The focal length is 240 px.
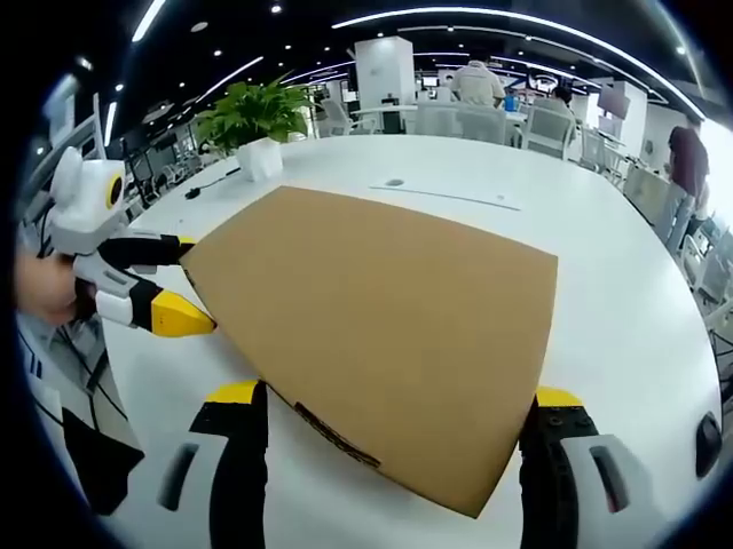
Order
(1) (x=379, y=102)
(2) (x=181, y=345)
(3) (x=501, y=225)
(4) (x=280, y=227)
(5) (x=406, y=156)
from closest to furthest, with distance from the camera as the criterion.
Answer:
(4) (x=280, y=227) → (2) (x=181, y=345) → (3) (x=501, y=225) → (5) (x=406, y=156) → (1) (x=379, y=102)

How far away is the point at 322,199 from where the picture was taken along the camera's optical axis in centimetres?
20.4

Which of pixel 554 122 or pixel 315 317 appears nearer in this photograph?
pixel 315 317

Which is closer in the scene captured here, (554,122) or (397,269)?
(397,269)

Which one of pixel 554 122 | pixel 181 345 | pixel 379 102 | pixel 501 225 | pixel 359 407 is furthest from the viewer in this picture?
pixel 379 102

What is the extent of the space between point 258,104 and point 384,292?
0.683 metres

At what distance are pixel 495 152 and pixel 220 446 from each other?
0.950 meters

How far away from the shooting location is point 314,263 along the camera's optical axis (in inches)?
5.70

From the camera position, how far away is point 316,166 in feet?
2.137

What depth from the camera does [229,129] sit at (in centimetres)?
45.9

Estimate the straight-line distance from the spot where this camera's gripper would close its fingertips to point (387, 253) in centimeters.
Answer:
7.3

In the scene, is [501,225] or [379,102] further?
[379,102]

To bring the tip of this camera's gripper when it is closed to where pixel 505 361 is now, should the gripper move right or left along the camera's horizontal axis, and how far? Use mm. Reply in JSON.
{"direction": "right", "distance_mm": 40}

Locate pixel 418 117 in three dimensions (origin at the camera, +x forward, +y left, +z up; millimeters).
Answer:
(1018, -177, 832)

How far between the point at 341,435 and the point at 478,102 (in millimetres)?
2687

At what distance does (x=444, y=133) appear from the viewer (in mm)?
1011

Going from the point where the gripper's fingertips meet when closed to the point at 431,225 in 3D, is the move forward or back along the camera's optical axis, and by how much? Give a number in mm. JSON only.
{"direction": "forward", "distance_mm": 30}

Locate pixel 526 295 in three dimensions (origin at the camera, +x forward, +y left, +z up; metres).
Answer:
(0.110, -0.074, -0.008)

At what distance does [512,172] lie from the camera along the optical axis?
20.46 inches

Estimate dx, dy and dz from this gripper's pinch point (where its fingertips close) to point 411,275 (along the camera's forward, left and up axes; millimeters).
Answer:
(0, -4, 58)

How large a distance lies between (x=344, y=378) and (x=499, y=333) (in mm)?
70

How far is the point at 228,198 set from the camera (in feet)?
1.868

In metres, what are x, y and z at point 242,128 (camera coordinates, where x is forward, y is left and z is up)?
(0.478, 0.389, 0.416)

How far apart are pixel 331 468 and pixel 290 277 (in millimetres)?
137

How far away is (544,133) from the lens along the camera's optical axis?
1584mm

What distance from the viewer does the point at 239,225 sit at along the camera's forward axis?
0.196 m

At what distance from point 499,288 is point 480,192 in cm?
37.3
